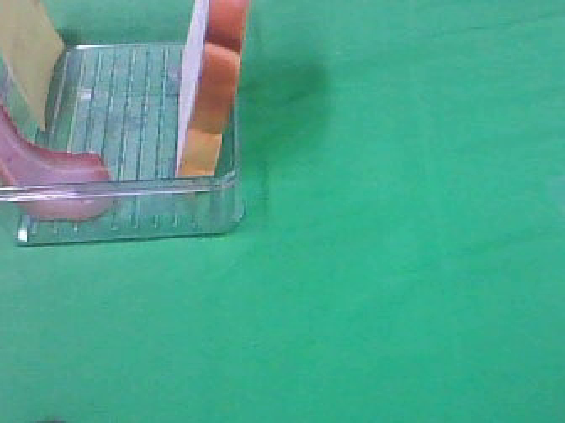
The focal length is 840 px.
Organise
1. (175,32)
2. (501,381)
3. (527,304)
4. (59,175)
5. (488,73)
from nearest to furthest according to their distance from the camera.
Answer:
(501,381) < (527,304) < (59,175) < (488,73) < (175,32)

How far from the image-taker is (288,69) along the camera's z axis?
55.3 centimetres

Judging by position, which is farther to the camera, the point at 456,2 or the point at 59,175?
the point at 456,2

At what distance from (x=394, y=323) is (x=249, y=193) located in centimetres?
11.8

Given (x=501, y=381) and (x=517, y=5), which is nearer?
(x=501, y=381)

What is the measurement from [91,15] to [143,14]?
0.036 m

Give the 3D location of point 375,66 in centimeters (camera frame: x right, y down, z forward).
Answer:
(6.1, -9.5, 55.3)

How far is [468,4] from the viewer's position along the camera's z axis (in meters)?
0.594

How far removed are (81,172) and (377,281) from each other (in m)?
0.169

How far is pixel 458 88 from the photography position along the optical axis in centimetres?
53.5

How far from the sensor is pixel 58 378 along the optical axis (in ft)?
1.325

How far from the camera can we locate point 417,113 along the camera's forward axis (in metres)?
0.521

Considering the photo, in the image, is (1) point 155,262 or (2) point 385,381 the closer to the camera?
(2) point 385,381

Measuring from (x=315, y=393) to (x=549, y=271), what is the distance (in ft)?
0.468

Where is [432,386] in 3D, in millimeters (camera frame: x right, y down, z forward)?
(71, 83, 392)

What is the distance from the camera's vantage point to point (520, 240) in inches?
17.73

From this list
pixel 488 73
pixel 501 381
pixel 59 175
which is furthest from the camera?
pixel 488 73

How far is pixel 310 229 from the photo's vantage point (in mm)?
461

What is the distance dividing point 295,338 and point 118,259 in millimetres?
108

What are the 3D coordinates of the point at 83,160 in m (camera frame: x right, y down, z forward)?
(-0.108, -0.027, 0.461)

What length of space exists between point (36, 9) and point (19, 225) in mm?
154

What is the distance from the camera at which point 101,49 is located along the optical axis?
0.573 m

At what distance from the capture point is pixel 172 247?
456 millimetres
